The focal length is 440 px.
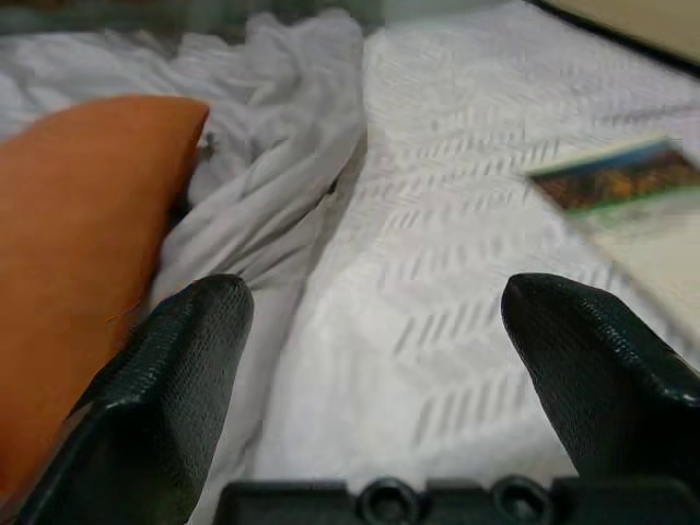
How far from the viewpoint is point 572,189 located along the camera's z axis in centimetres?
49.3

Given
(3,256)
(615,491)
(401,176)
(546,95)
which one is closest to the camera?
(615,491)

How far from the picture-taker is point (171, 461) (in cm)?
6.5

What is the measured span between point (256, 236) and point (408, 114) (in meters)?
0.398

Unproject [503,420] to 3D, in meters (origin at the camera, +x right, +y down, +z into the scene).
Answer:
(0.110, 0.115, 0.319)

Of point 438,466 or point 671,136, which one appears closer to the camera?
point 438,466

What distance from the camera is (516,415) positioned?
32.1 centimetres

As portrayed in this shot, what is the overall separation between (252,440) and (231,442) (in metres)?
0.020

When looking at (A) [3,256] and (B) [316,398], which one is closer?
(A) [3,256]

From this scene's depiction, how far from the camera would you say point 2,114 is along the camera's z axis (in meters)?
0.673

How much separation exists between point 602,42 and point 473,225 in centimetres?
60.6

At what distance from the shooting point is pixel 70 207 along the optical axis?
294mm

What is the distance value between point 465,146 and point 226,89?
1.306 feet

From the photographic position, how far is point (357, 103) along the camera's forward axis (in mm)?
660

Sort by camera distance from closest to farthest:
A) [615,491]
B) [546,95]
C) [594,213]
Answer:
[615,491] < [594,213] < [546,95]

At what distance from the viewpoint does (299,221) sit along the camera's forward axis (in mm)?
398

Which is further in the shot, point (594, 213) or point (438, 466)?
point (594, 213)

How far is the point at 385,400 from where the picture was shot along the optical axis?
1.076 feet

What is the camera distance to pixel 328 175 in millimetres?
432

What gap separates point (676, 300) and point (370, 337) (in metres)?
0.263

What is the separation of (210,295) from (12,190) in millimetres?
308

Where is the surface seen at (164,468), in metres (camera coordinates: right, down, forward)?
(-0.027, 0.030, 0.065)

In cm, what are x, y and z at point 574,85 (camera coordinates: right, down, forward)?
(34.9, -27.2, 68.7)
